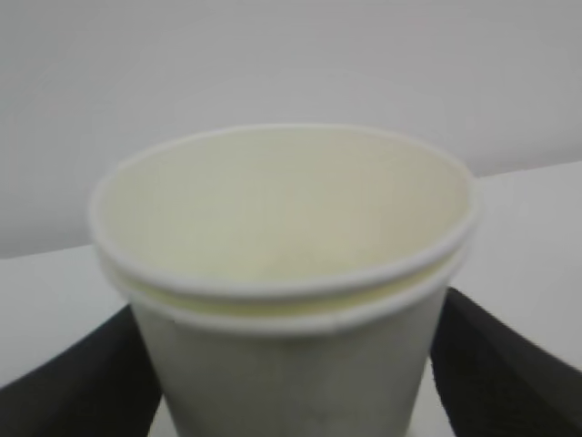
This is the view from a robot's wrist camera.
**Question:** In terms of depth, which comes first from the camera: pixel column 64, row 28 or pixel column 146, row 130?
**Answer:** Pixel column 64, row 28

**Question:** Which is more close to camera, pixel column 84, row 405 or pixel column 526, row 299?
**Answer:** Pixel column 84, row 405

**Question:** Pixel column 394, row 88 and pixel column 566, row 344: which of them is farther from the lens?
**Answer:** Pixel column 394, row 88

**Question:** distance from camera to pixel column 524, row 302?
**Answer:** 17.8 cm

